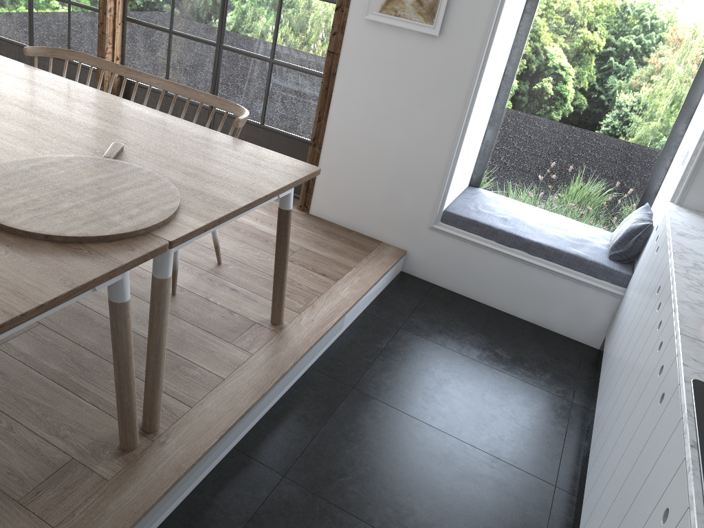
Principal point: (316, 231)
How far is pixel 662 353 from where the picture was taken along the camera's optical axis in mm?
1849

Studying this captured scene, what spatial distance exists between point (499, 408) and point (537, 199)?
5.20 ft

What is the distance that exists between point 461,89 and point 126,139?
179 centimetres

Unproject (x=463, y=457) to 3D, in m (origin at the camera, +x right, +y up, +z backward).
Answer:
(0.58, -0.89, -2.39)

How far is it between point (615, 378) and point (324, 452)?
47.7 inches

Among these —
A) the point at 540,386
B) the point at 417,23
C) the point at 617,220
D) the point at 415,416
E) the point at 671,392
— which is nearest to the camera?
the point at 671,392

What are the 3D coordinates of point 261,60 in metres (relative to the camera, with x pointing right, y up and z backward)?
(-0.36, 1.09, -3.90)

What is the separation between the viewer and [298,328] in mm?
2734

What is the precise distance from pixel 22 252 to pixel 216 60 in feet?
9.21

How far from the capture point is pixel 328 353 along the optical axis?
284cm

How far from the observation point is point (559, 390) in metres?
2.91

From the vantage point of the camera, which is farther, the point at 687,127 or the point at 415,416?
the point at 687,127

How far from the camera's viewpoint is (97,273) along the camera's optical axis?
148cm

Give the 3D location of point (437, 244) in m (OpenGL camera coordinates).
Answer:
(0.71, -0.08, -3.57)

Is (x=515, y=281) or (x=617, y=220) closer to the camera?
(x=515, y=281)

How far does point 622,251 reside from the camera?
3.21 m

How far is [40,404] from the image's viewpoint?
2061 millimetres

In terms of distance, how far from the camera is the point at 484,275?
3492mm

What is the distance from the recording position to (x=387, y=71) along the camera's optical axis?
339cm

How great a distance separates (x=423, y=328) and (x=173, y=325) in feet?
4.32

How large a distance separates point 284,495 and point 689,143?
2573 millimetres

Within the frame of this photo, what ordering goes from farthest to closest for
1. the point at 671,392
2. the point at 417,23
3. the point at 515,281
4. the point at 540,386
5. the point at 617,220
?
the point at 617,220, the point at 515,281, the point at 417,23, the point at 540,386, the point at 671,392

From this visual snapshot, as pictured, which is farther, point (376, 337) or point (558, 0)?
point (558, 0)
